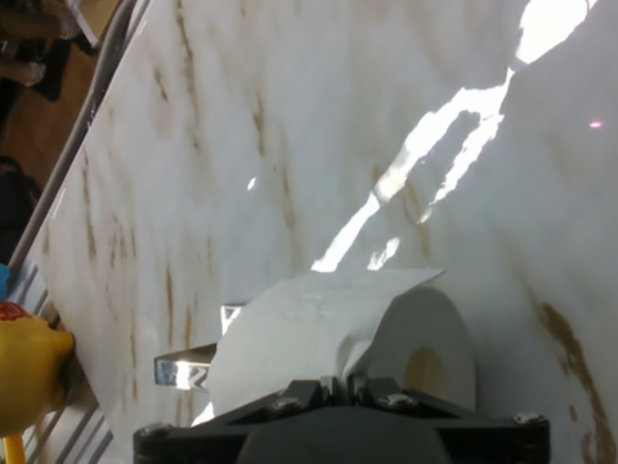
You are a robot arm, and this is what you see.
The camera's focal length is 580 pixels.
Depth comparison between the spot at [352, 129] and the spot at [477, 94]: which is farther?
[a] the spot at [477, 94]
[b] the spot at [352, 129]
[b]
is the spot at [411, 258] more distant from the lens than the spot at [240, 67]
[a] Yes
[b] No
[b]
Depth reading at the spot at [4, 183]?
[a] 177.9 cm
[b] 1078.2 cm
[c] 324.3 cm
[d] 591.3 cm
[a]
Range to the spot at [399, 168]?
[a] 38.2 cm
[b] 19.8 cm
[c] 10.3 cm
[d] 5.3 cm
[a]
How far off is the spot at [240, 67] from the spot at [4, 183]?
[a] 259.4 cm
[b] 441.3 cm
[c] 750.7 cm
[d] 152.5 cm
[d]
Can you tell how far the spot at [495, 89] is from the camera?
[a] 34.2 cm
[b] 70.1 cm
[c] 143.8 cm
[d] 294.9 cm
[a]
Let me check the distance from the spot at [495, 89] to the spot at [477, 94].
1.2 cm
